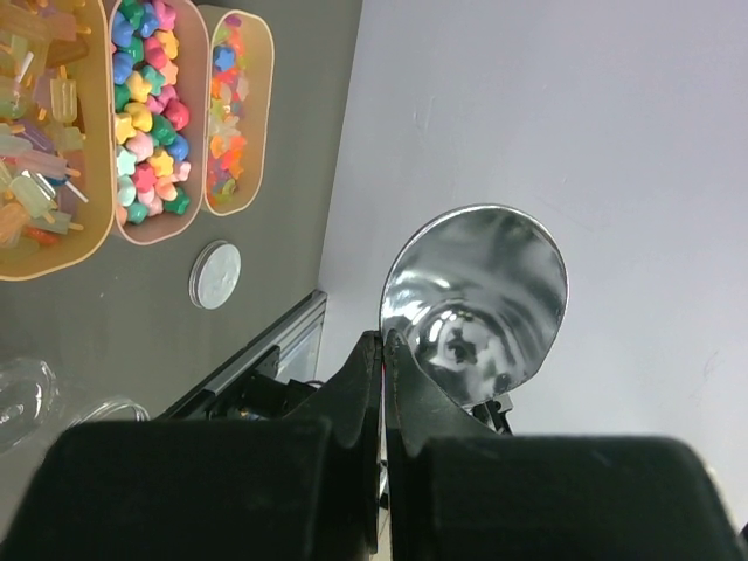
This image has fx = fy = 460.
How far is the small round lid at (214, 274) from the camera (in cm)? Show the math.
True size ≈ 8.3 cm
Opposite edges: (204, 307), (225, 242)
Apparent size = √((225 − 204)² + (307 − 242)²) = 68 px
Distance = focal length × true size / apparent size = 460 × 8.3 / 68 = 56.1 cm
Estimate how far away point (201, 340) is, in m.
0.59
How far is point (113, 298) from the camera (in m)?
0.42
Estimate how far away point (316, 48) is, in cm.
63.2
